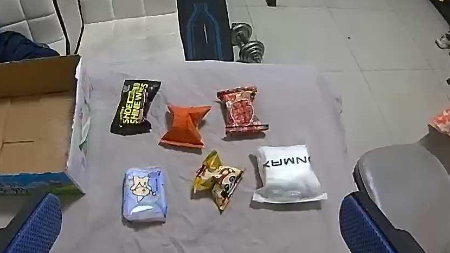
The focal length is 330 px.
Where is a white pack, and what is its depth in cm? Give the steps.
Location: (288, 174)
Edges: (287, 145), (290, 203)
Apparent size = √((290 - 287)² + (203 - 145)²) = 58 px
True size ≈ 10.4 cm
Distance from the camera = focal length × true size / apparent size = 330 × 10.4 / 58 = 59.2 cm
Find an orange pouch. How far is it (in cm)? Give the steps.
Location: (184, 127)
Edges: (181, 148), (188, 106)
Apparent size = √((188 - 181)² + (148 - 106)²) = 43 px
True size ≈ 8.1 cm
Distance from the camera = focal length × true size / apparent size = 330 × 8.1 / 43 = 62.2 cm
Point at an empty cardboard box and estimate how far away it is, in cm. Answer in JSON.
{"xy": [7, 129], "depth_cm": 64.7}
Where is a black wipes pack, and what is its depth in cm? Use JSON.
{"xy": [135, 104], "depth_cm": 67.8}
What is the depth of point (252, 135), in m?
0.653
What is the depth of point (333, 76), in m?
1.736
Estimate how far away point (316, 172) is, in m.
0.605
